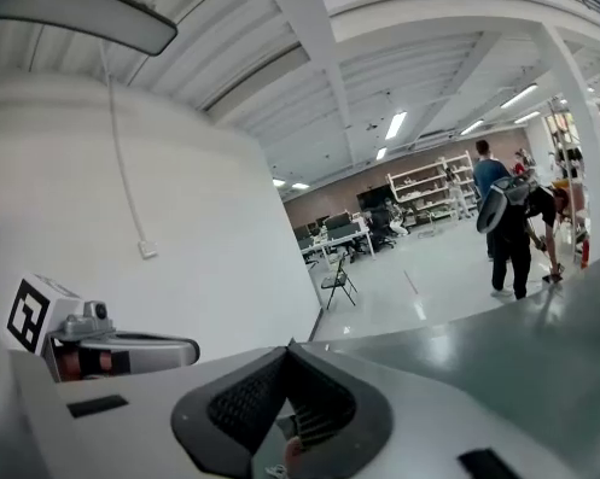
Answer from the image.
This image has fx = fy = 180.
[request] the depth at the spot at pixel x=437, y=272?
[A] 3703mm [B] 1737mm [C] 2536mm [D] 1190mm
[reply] [C] 2536mm
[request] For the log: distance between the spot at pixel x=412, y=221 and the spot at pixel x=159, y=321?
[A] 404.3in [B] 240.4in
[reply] [B] 240.4in
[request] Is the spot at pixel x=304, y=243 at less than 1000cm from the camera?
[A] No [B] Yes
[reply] [B] Yes
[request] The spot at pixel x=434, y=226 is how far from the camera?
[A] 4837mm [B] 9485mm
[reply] [A] 4837mm
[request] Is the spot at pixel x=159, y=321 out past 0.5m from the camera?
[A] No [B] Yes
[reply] [B] Yes
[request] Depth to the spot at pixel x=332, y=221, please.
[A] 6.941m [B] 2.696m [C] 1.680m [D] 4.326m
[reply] [D] 4.326m
